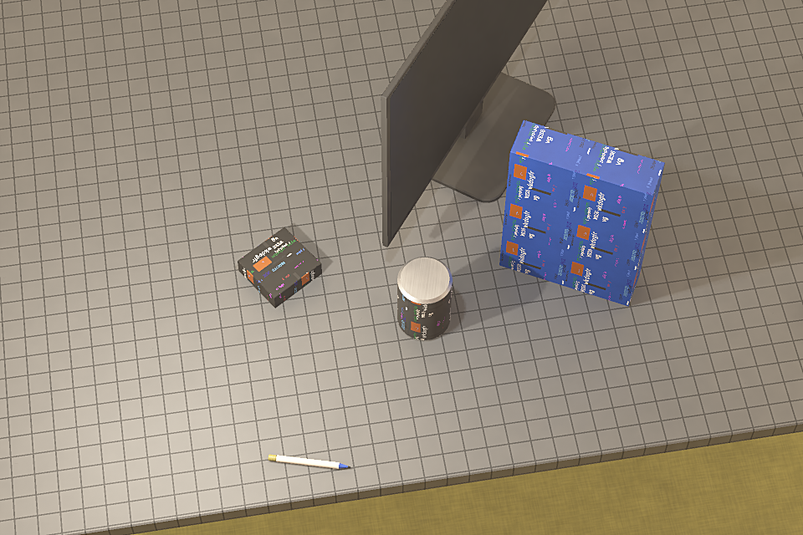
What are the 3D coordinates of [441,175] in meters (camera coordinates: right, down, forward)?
(0.058, -0.135, 2.632)

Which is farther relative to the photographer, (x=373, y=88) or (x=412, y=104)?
(x=373, y=88)

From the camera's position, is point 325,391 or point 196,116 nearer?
point 325,391

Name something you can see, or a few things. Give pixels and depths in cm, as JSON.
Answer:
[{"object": "can", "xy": [424, 298], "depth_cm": 241.0}, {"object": "box", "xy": [578, 211], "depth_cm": 237.9}]

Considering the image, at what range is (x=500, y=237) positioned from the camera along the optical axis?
2588 millimetres

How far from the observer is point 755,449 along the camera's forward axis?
126.26 inches

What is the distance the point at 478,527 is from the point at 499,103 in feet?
2.683

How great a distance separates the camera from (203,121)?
269.2 centimetres

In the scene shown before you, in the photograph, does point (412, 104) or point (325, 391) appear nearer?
point (412, 104)

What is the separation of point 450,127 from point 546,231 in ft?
0.686

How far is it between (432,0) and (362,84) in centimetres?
19.5

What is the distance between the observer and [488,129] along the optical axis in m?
2.674

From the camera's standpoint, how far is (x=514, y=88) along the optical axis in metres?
2.713

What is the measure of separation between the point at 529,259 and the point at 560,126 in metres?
0.266

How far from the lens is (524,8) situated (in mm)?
2615

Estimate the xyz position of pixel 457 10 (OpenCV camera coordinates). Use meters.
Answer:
(0.071, -0.328, 2.307)

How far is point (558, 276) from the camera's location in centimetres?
253.1

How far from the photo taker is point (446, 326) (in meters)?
2.496
